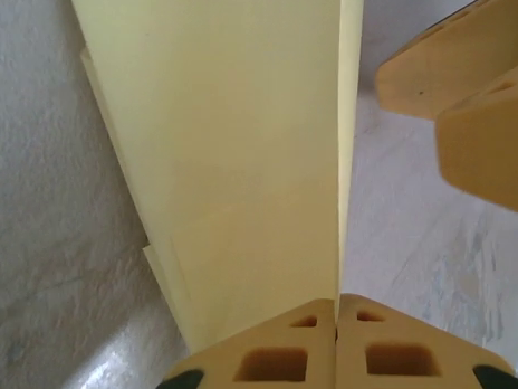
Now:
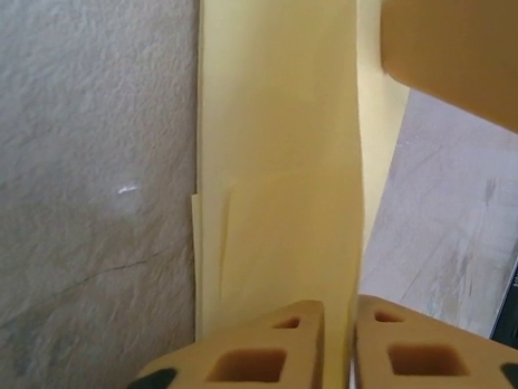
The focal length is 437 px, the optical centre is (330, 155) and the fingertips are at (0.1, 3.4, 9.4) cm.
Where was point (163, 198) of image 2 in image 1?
[88, 225]
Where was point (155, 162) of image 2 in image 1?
[75, 198]
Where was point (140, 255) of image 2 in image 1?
[75, 273]
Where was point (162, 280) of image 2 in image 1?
[101, 290]
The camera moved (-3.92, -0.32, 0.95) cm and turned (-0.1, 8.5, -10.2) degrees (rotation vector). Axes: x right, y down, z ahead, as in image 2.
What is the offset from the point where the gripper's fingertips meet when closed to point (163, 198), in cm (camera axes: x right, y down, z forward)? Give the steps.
Match in image 1: (88, 225)
Lens distortion: small
Without the rotation = (88, 225) rotated by (0.1, -8.5, 10.2) degrees = (-15, 177)
Disparity in x = -15 - 163 = -178 px
Pixels from centre = -15 - 330 = -345 px
Depth = (focal length * move right - pixels from centre * move ahead) / disparity = (437 * (-3.92) - (-345) * 0.95) / (-178) = (-1713.04 - (-327.75)) / (-178) = -1385.29 / (-178) = 7.8 cm
Right of the camera = (x - centre x) * depth / focal length = (163 - 330) * 7.8 / 437 = -3.0 cm
Down from the camera = (y - centre y) * depth / focal length = (198 - 155) * 7.8 / 437 = 0.8 cm
From the fingertips = (right, down, depth) - fingertips = (-3.0, 0.8, 7.8) - (0.1, 3.4, 9.4) = (-3.1, -2.6, -1.6) cm
Would the fingertips close on that exact spot? no
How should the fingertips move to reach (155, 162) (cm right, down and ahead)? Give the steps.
Match in image 1: (75, 198)
Lens distortion: small
Without the rotation = (75, 198) rotated by (0.1, -8.5, 10.2) degrees = (-25, 145)
Disparity in x = -25 - 155 = -180 px
Pixels from centre = -25 - 330 = -355 px
Depth = (focal length * move right - pixels from centre * move ahead) / disparity = (437 * (-3.92) - (-355) * 0.95) / (-180) = (-1713.04 - (-337.25)) / (-180) = -1375.79 / (-180) = 7.6 cm
Right of the camera = (x - centre x) * depth / focal length = (155 - 330) * 7.6 / 437 = -3.0 cm
Down from the camera = (y - centre y) * depth / focal length = (162 - 155) * 7.6 / 437 = 0.1 cm
From the fingertips = (right, down, depth) - fingertips = (-3.0, 0.1, 7.6) - (0.1, 3.4, 9.4) = (-3.1, -3.3, -1.8) cm
Would the fingertips close on that exact spot? no
